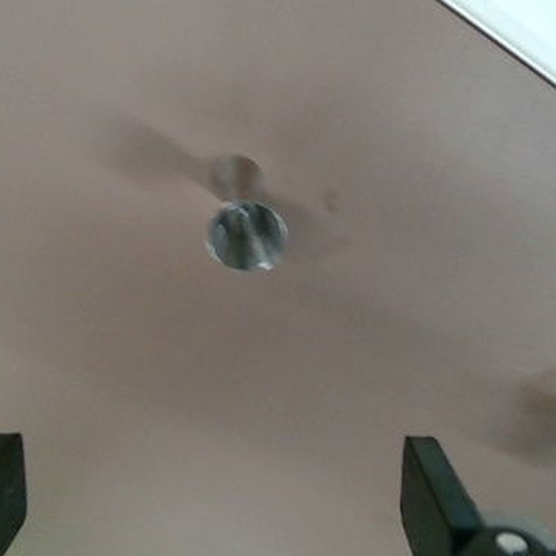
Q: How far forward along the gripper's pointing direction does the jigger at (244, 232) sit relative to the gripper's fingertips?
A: Roughly 0.241 m
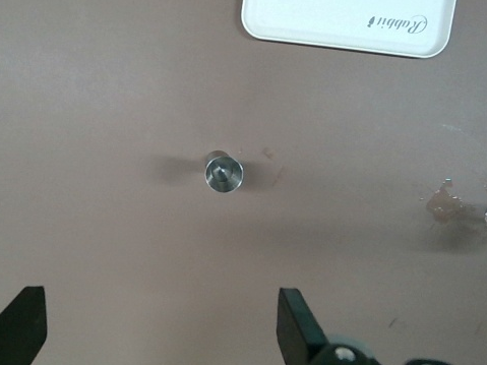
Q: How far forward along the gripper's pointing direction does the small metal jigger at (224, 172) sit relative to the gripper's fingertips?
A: Roughly 0.343 m
